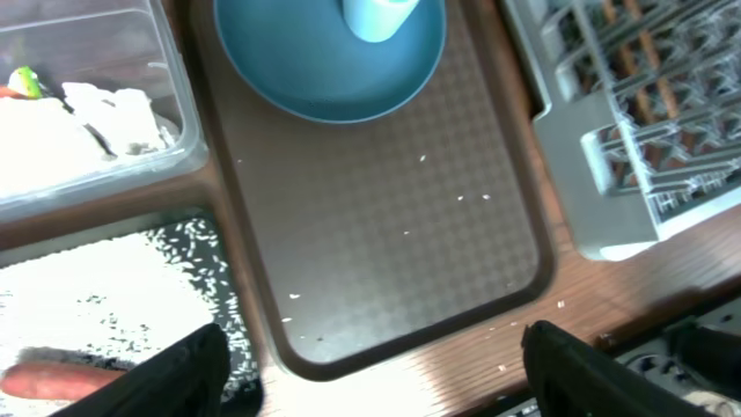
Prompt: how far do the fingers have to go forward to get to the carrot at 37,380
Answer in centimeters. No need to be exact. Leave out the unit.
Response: 13

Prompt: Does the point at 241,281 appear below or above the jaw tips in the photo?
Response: Above

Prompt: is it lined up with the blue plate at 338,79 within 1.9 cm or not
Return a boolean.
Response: False

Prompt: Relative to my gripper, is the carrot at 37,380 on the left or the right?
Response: left

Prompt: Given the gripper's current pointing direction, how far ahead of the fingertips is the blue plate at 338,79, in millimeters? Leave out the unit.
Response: 316

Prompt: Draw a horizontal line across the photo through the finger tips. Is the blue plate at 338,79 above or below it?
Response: Above

